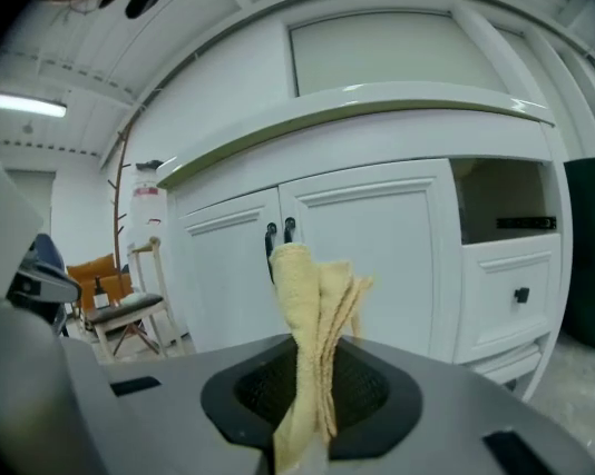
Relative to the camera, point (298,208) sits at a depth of 287 mm.
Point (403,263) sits 229 mm from the camera.
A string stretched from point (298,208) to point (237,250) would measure 151 mm.
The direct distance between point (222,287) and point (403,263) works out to 365 mm.
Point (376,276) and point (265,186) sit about 249 mm from each other.
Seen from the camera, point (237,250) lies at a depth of 335 mm.
